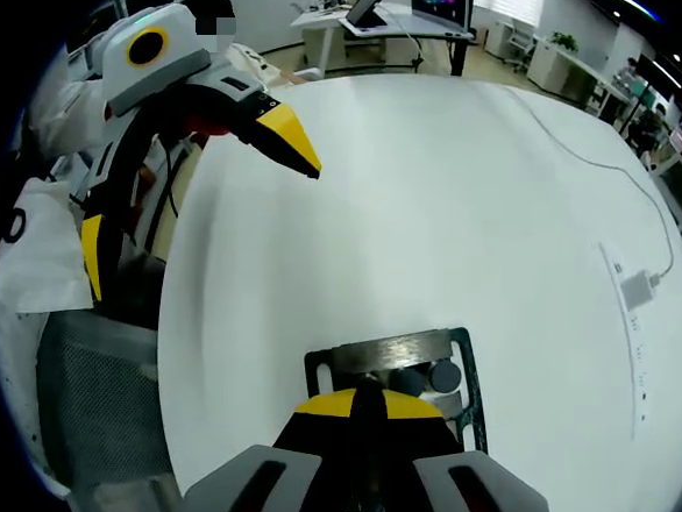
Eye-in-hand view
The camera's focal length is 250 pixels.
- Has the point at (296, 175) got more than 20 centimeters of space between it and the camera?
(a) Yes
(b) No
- a
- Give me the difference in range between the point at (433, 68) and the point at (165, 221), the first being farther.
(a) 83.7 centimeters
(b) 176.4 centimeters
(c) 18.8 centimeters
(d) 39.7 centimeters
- d
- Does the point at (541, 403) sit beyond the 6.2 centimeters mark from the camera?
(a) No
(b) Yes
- b
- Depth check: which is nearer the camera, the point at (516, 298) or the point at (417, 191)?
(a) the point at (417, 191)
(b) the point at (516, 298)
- b
